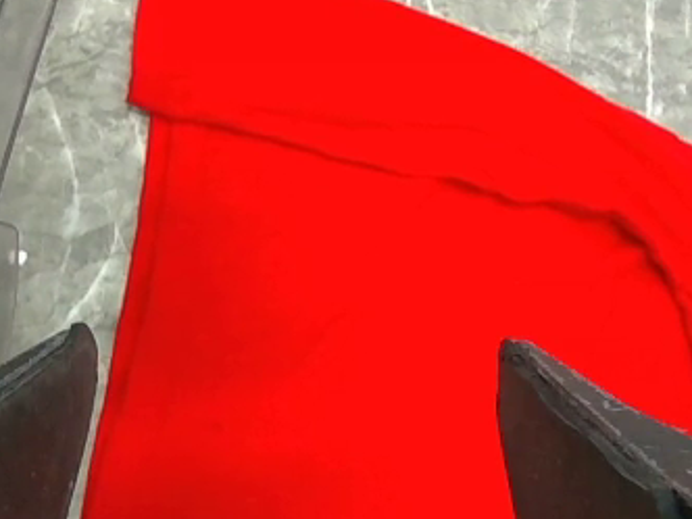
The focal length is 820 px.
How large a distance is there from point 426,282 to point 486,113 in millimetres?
110

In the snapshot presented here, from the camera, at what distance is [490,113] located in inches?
18.21

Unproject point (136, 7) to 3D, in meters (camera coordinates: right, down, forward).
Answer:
(-0.096, -0.116, 0.371)

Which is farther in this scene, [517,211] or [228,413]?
[517,211]

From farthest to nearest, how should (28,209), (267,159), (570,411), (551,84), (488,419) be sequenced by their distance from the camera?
(551,84) > (488,419) > (267,159) > (28,209) > (570,411)

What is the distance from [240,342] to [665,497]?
0.949 feet

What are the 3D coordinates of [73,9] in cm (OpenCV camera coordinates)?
(-12.0, -11.0, 35.5)

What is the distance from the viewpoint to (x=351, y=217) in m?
0.404

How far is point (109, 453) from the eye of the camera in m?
0.318

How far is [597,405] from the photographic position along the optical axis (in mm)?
110

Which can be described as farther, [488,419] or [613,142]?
[613,142]

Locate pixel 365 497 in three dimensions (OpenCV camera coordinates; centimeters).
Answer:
(0.9, 10.9, 37.3)

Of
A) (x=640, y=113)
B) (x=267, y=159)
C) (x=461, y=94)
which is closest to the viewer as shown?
(x=267, y=159)

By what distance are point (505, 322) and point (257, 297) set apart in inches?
5.75

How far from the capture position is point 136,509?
319 millimetres

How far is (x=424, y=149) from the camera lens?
433mm

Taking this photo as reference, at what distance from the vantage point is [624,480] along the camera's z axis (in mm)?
88

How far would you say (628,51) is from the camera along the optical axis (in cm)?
56.3

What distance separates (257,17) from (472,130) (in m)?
0.134

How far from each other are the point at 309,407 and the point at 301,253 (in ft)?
0.235

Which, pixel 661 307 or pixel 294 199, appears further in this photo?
pixel 661 307

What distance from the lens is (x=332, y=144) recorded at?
15.91 inches

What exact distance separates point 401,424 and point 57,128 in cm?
20.6
